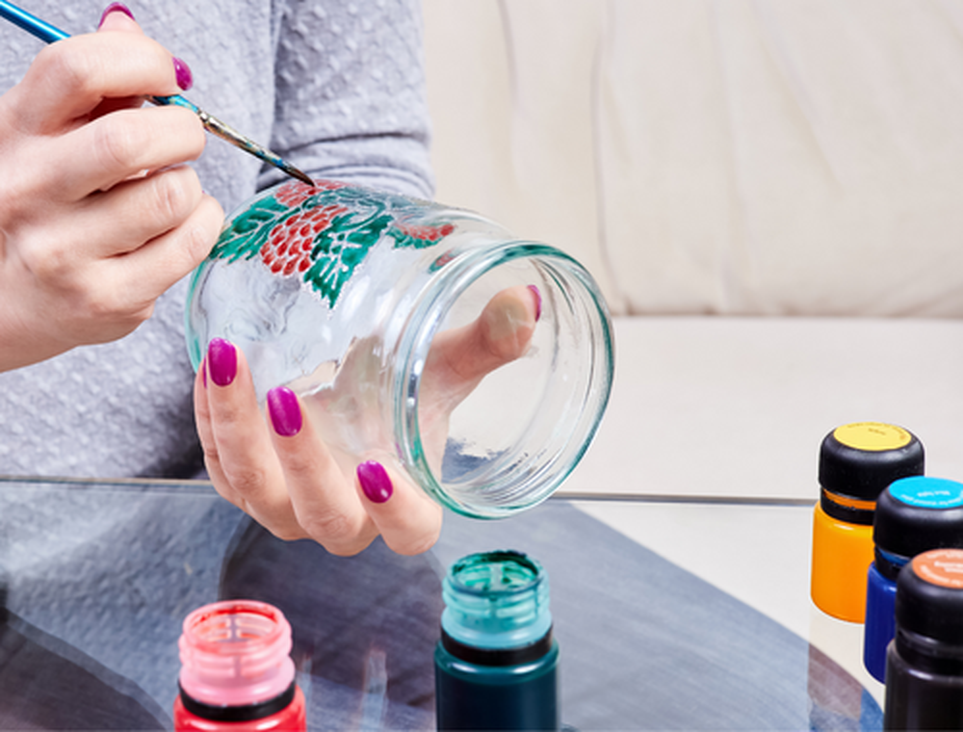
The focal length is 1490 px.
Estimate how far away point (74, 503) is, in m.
0.60
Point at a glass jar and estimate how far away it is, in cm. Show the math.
Location: (388, 320)
Opposite edges: (218, 243), (596, 424)
Size in the image = √((596 − 218)² + (424 − 243)²) = 419 px
Actual size ≈ 13.4 cm
Depth = focal length × actual size ÷ size in the image = 1490 × 13.4 ÷ 419 = 47.7 cm
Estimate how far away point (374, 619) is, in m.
0.51
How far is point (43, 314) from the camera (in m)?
0.48
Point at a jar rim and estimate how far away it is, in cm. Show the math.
Location: (422, 343)
Opposite edges: (457, 511), (528, 241)
Size in the image = √((528 − 457)² + (511 − 241)²) = 279 px
Actual size ≈ 8.1 cm
Depth = focal length × actual size ÷ size in the image = 1490 × 8.1 ÷ 279 = 43.3 cm
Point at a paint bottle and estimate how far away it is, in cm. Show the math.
Location: (854, 509)
Opposite edges: (827, 613), (877, 422)
Size in the image = √((877 − 827)² + (613 − 422)²) = 197 px
Actual size ≈ 6.6 cm
Depth = focal length × actual size ÷ size in the image = 1490 × 6.6 ÷ 197 = 49.9 cm
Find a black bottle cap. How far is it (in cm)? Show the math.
Location: (867, 459)
Opposite edges: (819, 469), (921, 447)
Size in the image = √((921 − 819)² + (469 − 447)²) = 104 px
Actual size ≈ 3.4 cm
Depth = focal length × actual size ÷ size in the image = 1490 × 3.4 ÷ 104 = 48.7 cm
